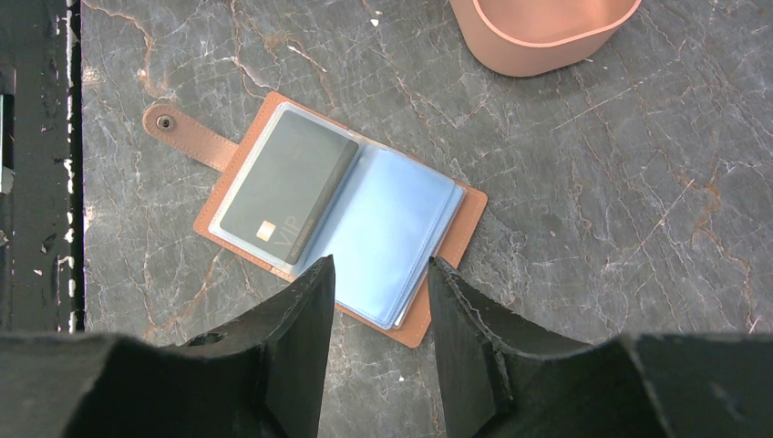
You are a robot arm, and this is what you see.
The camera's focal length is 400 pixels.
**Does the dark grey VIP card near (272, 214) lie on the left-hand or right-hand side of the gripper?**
left

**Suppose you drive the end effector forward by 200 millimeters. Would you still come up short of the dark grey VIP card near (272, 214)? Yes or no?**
no

